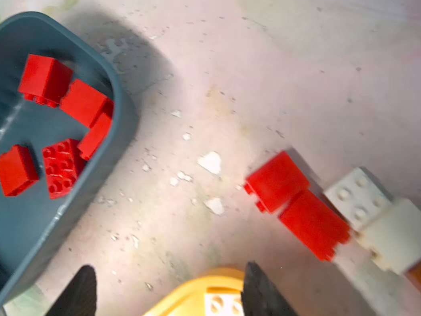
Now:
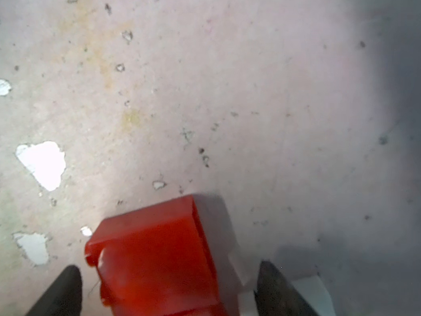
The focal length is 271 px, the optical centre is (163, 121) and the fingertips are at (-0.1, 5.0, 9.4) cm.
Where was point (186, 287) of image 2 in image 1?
[295, 183]
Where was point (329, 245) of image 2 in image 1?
[351, 151]
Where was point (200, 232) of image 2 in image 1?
[290, 159]
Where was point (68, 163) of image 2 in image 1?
[222, 158]
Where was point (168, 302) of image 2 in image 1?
[290, 193]
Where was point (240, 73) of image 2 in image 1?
[281, 98]
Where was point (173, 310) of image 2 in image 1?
[293, 195]
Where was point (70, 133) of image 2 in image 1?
[220, 145]
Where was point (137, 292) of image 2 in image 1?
[274, 194]
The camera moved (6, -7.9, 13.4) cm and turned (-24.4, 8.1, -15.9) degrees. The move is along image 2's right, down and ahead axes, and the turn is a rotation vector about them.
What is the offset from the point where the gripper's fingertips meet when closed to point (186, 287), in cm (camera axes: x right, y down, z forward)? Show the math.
In image 1: (295, 183)
Lens distortion: small
Without the rotation = (295, 183) rotated by (24.4, -8.1, 15.9) degrees = (243, 93)
Disparity in y = 93 - 287 = -194 px
Pixels from centre = 93 - 121 = -28 px
Depth = (focal length * move down - pixels from centre * move ahead) / disparity = (271 * (-7.9) - (-28) * 13.4) / (-194) = (-2140.9 - (-375.2)) / (-194) = -1765.7 / (-194) = 9.1 cm
Right of the camera: about 0.8 cm
Down from the camera: about 5.2 cm
Offset = (right, down, depth) - fingertips = (0.8, 5.2, 9.1) - (-0.1, 5.0, 9.4) = (0.9, 0.2, -0.3) cm
Between the fingers? yes
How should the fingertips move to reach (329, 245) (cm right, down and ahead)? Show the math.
In image 1: (351, 151)
Lens distortion: small
Without the rotation = (351, 151) rotated by (24.4, -8.1, 15.9) degrees = (302, 79)
Disparity in y = 79 - 245 = -166 px
Pixels from centre = 79 - 121 = -42 px
Depth = (focal length * move down - pixels from centre * move ahead) / disparity = (271 * (-7.9) - (-42) * 13.4) / (-166) = (-2140.9 - (-562.8)) / (-166) = -1578.1 / (-166) = 9.5 cm
Right of the camera: about 5.8 cm
Down from the camera: about 4.1 cm
Offset = (right, down, depth) - fingertips = (5.8, 4.1, 9.5) - (-0.1, 5.0, 9.4) = (5.9, -0.9, 0.1) cm
Between the fingers? no
